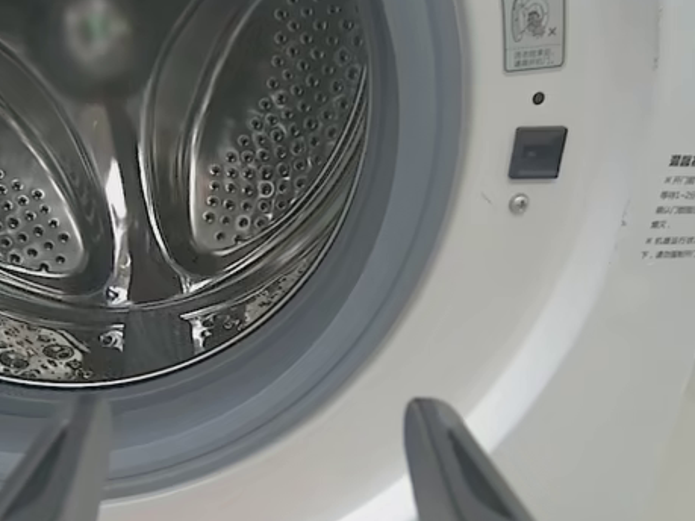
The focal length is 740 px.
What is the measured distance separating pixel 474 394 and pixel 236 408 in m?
0.11

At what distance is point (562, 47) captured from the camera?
0.910 feet

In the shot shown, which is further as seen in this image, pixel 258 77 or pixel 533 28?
pixel 258 77

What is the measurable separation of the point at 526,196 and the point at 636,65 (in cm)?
5.8

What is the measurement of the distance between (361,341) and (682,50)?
158 millimetres

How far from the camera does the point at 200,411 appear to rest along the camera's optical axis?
13.01 inches

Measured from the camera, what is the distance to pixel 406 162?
0.28 m

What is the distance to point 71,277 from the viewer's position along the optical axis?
64.6 centimetres

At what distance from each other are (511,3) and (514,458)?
0.20 m

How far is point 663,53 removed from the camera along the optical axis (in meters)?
0.28

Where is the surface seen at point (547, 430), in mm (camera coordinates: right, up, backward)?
(92, -80, -349)

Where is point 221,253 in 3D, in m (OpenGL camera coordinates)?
(-0.116, 0.006, -0.684)

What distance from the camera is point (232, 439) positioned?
1.100ft

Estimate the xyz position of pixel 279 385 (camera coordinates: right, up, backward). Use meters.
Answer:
(-0.030, -0.056, -0.327)

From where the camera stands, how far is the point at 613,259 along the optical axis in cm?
30.8

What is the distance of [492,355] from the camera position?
32.1 cm

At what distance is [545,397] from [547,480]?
0.06m

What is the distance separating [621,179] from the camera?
293 millimetres

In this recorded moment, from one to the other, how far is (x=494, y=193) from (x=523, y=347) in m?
0.07

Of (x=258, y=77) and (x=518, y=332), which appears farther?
(x=258, y=77)
